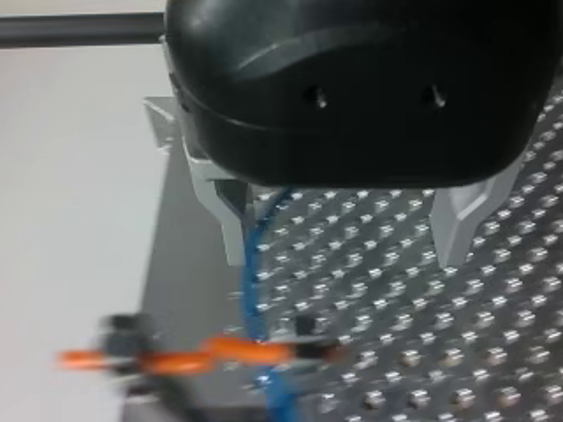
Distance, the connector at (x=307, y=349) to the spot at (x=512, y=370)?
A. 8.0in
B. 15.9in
A
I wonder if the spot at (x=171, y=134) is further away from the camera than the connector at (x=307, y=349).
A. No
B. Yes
B
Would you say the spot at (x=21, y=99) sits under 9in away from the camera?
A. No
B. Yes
A
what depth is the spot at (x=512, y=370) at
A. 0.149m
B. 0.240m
B
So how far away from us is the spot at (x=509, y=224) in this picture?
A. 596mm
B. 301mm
B
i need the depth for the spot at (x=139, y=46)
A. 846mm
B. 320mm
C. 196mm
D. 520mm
D
